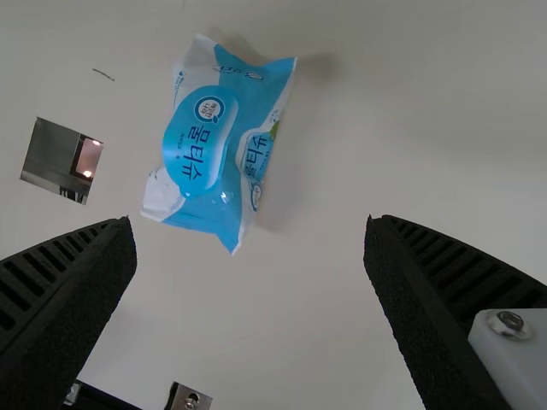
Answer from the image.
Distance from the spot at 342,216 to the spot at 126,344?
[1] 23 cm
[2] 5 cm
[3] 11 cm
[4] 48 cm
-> [1] 23 cm
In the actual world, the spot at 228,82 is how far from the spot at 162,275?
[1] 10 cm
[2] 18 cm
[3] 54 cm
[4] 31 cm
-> [2] 18 cm
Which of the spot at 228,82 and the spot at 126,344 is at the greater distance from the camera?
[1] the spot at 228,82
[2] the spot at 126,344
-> [2] the spot at 126,344
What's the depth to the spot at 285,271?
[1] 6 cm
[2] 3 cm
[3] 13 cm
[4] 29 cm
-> [4] 29 cm
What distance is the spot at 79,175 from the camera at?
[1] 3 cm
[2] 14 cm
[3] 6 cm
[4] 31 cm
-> [4] 31 cm
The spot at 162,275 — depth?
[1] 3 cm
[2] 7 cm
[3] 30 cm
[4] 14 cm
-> [3] 30 cm
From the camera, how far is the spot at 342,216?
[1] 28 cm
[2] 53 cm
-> [1] 28 cm
